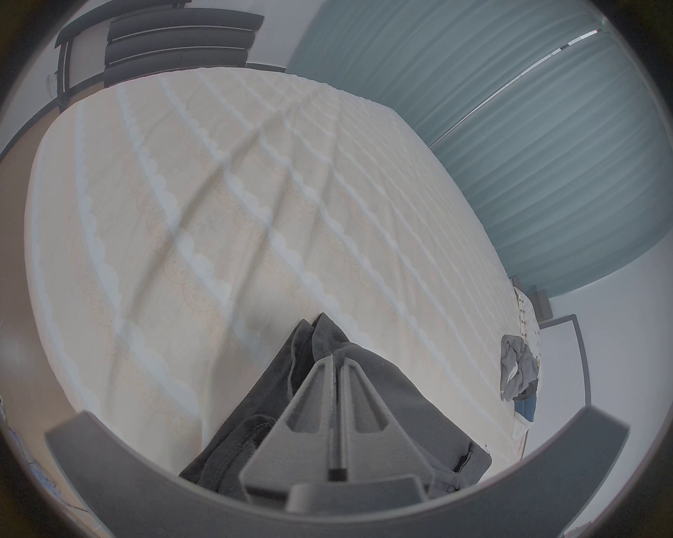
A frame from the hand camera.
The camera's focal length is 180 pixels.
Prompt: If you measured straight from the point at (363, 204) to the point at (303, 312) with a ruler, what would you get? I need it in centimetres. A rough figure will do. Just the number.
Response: 19

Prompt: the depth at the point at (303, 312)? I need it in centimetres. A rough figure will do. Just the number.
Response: 17

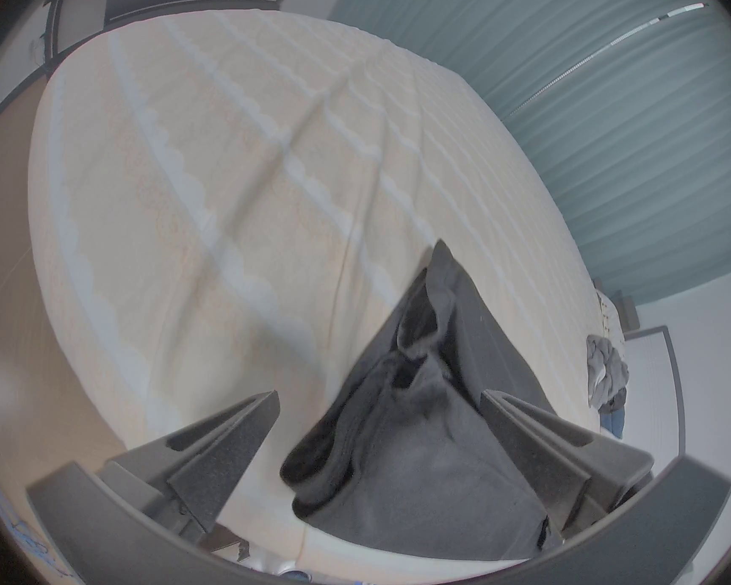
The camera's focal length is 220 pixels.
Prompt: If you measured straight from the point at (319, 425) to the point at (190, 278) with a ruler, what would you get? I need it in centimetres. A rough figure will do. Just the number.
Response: 10

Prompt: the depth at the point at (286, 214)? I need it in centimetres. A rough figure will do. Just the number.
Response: 13

